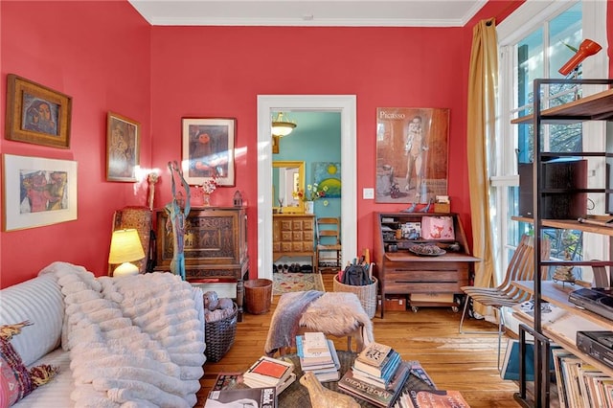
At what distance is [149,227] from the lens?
2.88 m

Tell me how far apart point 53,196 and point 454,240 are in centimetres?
344

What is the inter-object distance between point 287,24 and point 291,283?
3.11 m

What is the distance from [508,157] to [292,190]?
3.25m

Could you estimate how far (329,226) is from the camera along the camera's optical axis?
5.45m

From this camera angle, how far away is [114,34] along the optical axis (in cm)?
281

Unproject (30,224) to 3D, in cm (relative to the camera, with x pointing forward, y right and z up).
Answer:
(191, -165, -12)

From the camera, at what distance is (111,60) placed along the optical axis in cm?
276

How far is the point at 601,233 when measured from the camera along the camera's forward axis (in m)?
1.31

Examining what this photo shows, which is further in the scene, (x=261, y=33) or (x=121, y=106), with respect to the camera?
(x=261, y=33)

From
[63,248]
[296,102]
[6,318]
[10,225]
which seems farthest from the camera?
[296,102]

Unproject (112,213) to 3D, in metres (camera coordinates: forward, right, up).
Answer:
(2.80, -1.70, -0.08)

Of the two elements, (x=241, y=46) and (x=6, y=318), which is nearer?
(x=6, y=318)

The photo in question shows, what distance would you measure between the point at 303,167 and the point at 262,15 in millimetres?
2495

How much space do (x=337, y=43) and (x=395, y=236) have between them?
7.08 ft

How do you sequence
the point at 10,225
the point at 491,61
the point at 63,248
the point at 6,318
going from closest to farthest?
the point at 6,318 < the point at 10,225 < the point at 63,248 < the point at 491,61

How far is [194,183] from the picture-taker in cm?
345

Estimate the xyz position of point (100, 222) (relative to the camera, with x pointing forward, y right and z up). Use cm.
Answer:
(263, -170, -15)

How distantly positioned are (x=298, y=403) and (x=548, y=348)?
1.33m

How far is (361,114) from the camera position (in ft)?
11.4

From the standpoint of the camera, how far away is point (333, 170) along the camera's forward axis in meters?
5.43

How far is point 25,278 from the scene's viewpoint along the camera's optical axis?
1904 mm

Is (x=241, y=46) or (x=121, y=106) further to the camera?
(x=241, y=46)
